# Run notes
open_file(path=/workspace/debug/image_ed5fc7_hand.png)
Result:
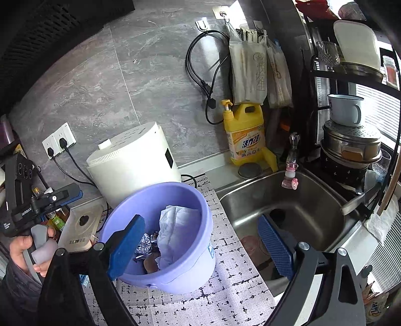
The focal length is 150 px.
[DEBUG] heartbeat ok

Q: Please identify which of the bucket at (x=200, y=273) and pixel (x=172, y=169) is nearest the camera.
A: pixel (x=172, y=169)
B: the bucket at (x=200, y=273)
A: B: the bucket at (x=200, y=273)
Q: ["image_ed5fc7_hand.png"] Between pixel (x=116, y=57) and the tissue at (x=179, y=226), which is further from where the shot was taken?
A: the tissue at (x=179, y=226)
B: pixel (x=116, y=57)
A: B: pixel (x=116, y=57)
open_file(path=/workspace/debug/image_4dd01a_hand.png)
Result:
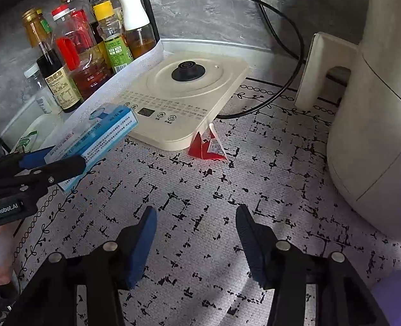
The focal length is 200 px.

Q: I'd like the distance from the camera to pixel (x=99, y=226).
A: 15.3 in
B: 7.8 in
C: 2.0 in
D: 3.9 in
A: B: 7.8 in
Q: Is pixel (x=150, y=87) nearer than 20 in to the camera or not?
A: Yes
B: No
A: A: Yes
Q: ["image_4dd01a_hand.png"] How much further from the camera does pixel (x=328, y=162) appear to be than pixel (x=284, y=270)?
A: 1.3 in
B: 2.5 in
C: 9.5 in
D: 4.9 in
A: D: 4.9 in
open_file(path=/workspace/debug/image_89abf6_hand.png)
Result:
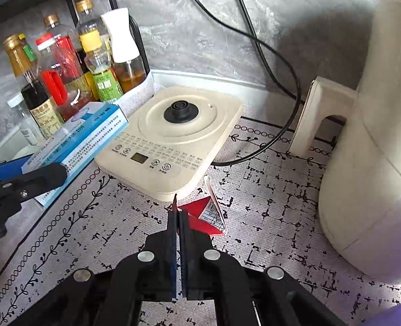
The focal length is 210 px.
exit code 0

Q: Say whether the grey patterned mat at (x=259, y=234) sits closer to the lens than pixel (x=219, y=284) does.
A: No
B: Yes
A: A: No
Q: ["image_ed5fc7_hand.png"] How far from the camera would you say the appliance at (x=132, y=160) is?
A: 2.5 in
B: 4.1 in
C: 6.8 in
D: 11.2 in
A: D: 11.2 in
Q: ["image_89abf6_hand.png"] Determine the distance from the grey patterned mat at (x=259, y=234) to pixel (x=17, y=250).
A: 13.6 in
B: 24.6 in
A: A: 13.6 in
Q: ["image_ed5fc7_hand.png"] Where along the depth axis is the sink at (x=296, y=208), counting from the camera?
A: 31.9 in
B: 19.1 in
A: B: 19.1 in
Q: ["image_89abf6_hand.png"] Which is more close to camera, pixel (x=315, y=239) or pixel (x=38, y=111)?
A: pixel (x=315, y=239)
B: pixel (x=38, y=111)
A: A: pixel (x=315, y=239)
